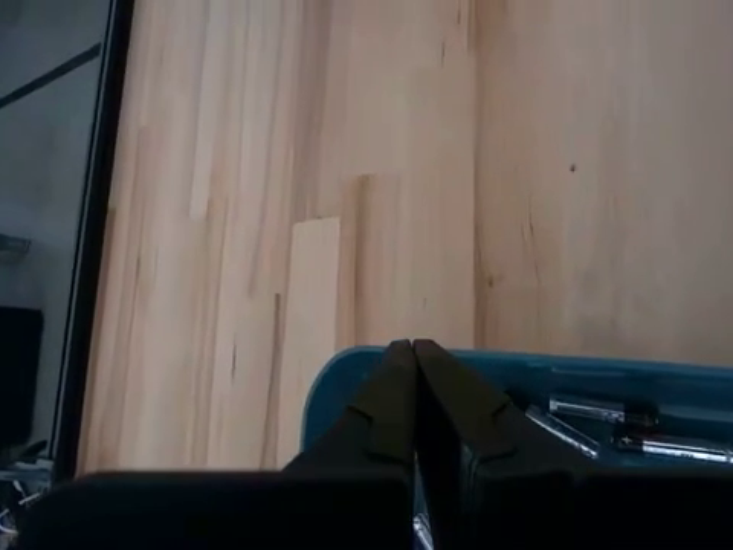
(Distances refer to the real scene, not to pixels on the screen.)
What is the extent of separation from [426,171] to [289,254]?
4.51 inches

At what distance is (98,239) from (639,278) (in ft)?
1.543

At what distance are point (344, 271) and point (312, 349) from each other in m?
0.056

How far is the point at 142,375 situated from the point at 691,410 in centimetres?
39.2

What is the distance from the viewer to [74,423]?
1.495 feet

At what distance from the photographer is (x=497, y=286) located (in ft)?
0.874

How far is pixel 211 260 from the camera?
395 mm

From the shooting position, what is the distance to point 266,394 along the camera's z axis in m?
0.341

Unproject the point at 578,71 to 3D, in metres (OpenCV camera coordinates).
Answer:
(0.111, -0.107, 0.261)

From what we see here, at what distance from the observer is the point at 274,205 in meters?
0.366

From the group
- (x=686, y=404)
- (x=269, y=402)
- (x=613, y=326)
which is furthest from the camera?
(x=269, y=402)

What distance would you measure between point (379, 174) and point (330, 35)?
0.409 ft

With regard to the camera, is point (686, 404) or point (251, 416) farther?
point (251, 416)

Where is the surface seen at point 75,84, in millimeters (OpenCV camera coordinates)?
(-1426, -931, 2379)

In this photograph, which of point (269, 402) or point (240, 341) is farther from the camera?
point (240, 341)

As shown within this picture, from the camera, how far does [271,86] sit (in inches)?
15.31

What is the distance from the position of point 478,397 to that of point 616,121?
22.2cm

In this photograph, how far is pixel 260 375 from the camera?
347 mm

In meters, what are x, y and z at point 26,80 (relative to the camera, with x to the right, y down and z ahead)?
(-1.903, -1.090, 2.710)

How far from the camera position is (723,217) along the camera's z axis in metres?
0.217

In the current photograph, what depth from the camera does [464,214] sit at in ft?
0.928

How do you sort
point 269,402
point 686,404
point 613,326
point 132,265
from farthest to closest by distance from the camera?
1. point 132,265
2. point 269,402
3. point 613,326
4. point 686,404

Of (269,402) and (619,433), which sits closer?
(619,433)
